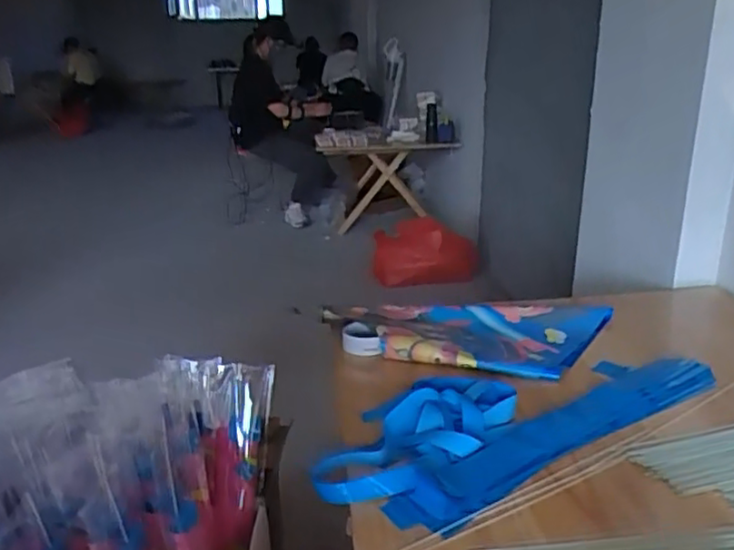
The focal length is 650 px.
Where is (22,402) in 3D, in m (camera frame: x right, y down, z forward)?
(-0.411, 0.152, 0.774)

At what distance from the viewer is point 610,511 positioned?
71.1cm

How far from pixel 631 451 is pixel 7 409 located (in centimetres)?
73.6

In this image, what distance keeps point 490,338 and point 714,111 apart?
710 millimetres

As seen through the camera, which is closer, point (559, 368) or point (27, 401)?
point (27, 401)

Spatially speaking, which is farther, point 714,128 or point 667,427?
point 714,128

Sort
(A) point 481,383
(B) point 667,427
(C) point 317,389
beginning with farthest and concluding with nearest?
1. (C) point 317,389
2. (A) point 481,383
3. (B) point 667,427

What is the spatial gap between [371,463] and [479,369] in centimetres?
27.6

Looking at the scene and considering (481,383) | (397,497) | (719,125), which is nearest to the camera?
(397,497)

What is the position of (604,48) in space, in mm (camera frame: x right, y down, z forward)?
(573, -547, 1585)

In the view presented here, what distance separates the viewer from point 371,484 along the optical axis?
724 millimetres

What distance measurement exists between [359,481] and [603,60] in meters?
1.306

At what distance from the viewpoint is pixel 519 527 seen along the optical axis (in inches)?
26.80

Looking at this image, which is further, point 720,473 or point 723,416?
point 723,416

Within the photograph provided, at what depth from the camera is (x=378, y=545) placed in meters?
0.675

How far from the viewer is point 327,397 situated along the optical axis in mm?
1955

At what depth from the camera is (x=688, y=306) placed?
1242 millimetres

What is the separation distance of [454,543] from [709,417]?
423mm

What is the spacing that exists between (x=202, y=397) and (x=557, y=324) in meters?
0.640

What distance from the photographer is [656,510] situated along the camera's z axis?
0.702m

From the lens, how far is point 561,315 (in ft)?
3.860

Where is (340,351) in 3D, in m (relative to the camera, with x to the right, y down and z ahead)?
(-0.046, 0.132, 1.120)

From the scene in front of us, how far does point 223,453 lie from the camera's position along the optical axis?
0.878 meters
